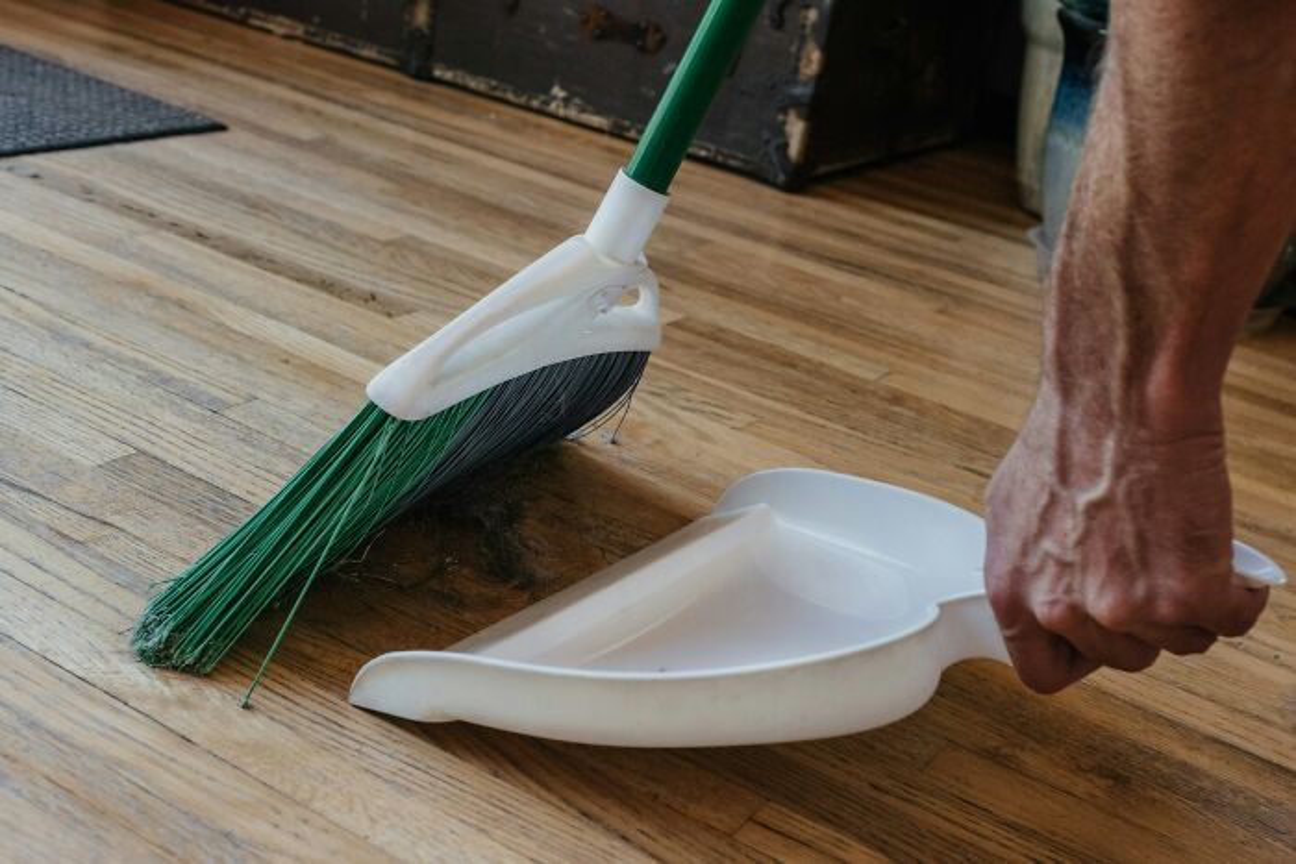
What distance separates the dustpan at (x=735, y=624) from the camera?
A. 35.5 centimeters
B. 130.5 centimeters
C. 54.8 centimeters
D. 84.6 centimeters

D.

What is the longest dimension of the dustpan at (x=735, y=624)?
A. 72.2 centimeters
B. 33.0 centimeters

B.

